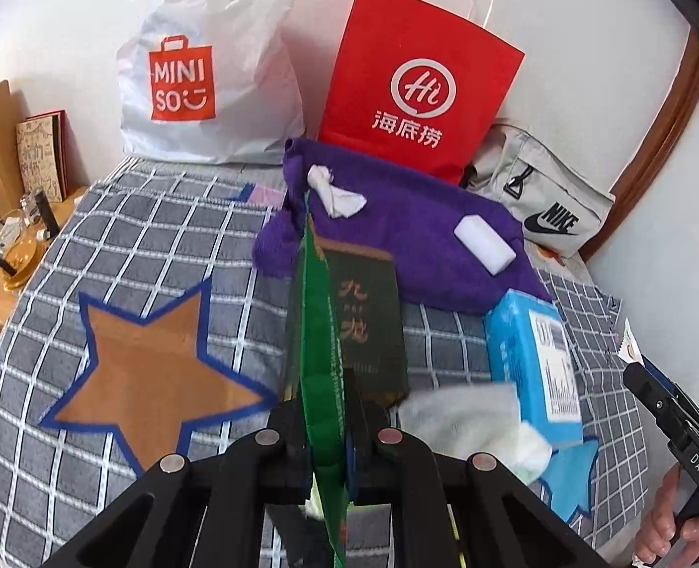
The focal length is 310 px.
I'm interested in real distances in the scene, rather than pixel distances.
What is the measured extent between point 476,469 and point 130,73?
442 mm

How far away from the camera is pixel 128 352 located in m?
0.19

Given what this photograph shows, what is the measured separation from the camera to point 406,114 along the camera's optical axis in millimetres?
357

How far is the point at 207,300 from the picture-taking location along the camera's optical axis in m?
0.24

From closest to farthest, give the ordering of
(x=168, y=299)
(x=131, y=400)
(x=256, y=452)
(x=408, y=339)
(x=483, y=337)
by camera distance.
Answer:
(x=256, y=452) < (x=131, y=400) < (x=168, y=299) < (x=408, y=339) < (x=483, y=337)

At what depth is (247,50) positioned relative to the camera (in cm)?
22.0

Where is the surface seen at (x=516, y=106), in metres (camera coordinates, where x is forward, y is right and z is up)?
(0.433, 0.314, 0.330)

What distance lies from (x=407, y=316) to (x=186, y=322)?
0.20 meters

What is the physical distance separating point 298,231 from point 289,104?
0.600 ft

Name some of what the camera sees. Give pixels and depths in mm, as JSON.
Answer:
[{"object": "flat green packet", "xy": [318, 342], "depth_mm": 80}, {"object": "white sock", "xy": [475, 422], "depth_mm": 184}, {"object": "tissue pack", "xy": [534, 357], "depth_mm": 238}]

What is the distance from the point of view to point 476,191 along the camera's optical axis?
487mm

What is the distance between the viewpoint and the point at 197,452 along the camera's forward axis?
16.6cm

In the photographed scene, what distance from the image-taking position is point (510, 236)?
409 millimetres

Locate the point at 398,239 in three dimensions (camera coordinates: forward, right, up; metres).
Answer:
(0.351, 0.058, 0.052)

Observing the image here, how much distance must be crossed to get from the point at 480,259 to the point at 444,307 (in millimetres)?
113

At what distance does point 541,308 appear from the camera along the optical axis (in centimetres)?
28.0

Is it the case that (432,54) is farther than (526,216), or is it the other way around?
(526,216)
